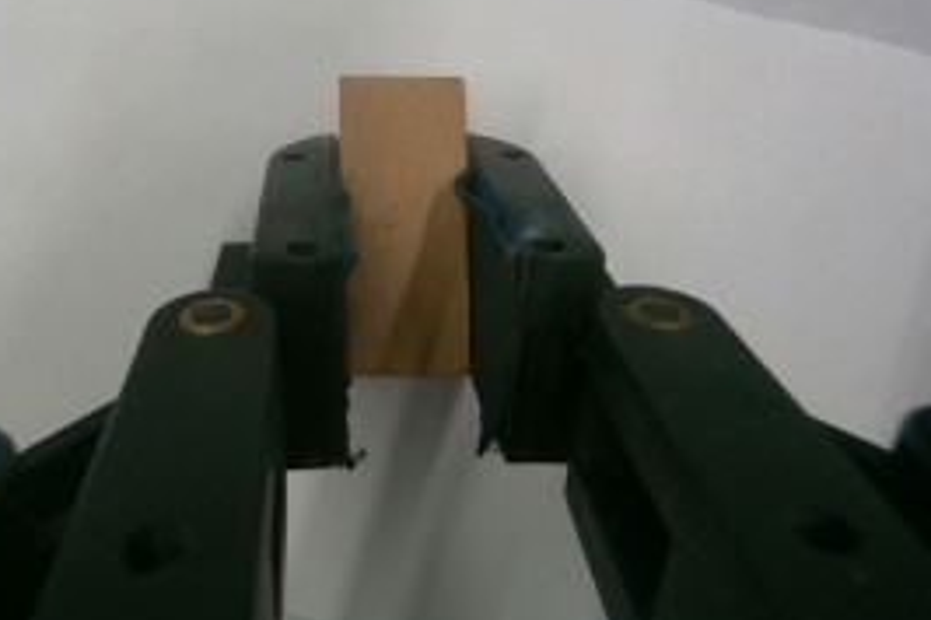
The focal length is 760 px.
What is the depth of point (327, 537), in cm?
10.7
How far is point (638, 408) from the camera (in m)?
0.067
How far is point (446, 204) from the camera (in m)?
0.099
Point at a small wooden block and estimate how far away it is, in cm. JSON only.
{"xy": [400, 110], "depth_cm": 9.9}
